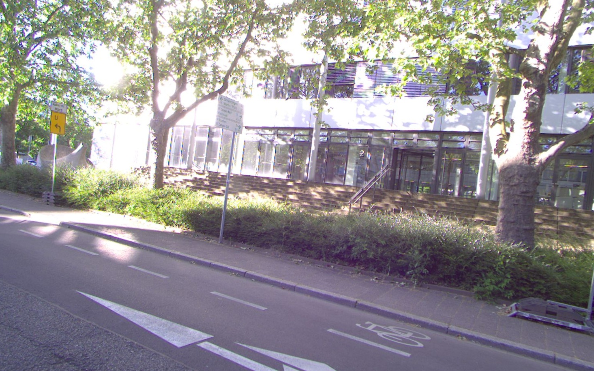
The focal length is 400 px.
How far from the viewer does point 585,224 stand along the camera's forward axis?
13.1 metres

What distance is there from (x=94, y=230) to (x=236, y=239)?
11.8ft

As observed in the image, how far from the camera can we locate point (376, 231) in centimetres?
862

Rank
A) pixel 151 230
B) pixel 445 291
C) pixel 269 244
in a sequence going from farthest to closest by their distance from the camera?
pixel 151 230
pixel 269 244
pixel 445 291

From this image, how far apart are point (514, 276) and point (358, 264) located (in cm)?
292

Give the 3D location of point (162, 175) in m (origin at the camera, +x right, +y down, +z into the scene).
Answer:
(-4.35, -0.31, 12.80)

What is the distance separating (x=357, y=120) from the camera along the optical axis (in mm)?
22562

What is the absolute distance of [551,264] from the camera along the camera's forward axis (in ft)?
22.8

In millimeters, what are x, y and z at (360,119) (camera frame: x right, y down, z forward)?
(3530, -3526, 22509)

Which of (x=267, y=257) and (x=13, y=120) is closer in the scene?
(x=267, y=257)

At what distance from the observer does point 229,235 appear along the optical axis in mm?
10377

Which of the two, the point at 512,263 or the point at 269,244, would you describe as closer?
the point at 512,263

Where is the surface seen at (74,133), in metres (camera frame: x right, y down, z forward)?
(-30.42, -6.77, 53.85)

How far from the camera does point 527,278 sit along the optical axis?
22.9ft

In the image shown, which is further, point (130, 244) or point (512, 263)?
point (130, 244)

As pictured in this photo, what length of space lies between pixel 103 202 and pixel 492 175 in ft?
55.4

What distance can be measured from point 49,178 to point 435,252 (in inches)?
539

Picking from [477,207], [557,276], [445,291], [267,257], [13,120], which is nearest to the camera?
[557,276]

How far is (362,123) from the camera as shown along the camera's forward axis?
884 inches

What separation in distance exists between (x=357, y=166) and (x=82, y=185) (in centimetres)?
1498

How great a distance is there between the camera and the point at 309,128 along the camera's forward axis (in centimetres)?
2410

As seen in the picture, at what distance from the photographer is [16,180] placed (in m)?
15.7

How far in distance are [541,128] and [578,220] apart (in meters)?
7.61
